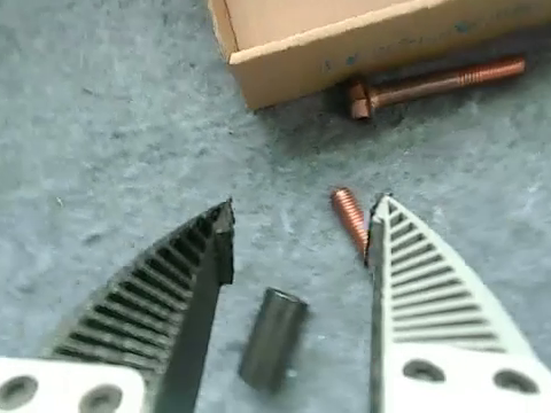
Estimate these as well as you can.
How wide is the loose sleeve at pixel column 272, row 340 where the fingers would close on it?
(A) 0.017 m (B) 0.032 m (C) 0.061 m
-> (A) 0.017 m
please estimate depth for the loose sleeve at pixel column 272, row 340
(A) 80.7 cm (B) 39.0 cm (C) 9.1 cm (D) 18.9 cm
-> (D) 18.9 cm
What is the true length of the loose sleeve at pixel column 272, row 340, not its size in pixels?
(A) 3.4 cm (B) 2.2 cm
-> (A) 3.4 cm
